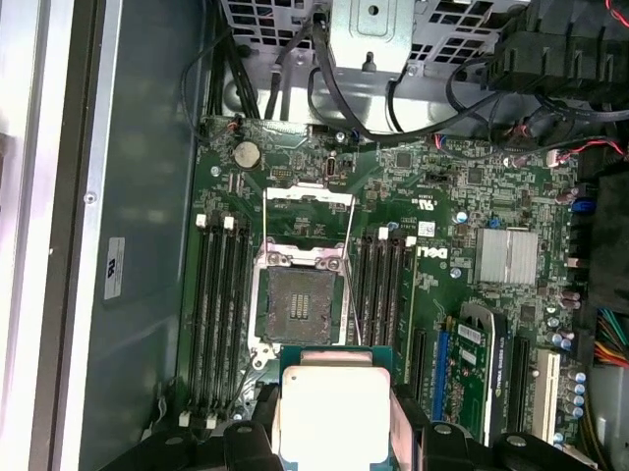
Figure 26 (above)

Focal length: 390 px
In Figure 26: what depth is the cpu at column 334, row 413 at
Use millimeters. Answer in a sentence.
That's 149 mm.

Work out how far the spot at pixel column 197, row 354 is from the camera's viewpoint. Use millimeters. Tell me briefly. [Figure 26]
Maybe 296 mm.

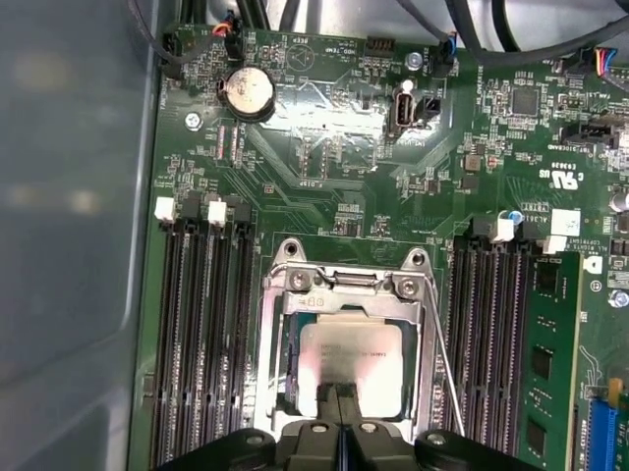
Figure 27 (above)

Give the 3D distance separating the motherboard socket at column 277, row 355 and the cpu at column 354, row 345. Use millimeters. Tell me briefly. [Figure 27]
Roughly 33 mm.

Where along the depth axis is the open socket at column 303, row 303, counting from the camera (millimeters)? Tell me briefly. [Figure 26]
Somewhere near 300 mm.

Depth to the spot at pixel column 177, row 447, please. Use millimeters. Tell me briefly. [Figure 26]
104 mm from the camera.

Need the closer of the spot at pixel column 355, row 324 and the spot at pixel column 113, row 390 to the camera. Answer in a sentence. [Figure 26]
The spot at pixel column 113, row 390 sits closer.

